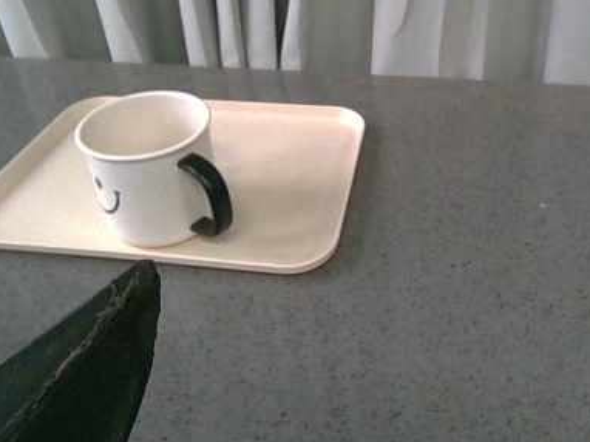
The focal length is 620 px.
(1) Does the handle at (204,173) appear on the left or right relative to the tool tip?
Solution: left
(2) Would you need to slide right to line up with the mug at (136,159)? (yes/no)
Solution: no
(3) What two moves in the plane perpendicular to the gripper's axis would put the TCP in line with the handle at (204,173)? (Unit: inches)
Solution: left: 4.7 inches, down: 6.4 inches
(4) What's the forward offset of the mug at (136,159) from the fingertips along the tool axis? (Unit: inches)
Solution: 10.9 inches
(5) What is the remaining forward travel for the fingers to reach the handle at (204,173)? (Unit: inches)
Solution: 11.1 inches
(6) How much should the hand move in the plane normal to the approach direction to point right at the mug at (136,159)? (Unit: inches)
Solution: left: 6.4 inches, down: 5.8 inches
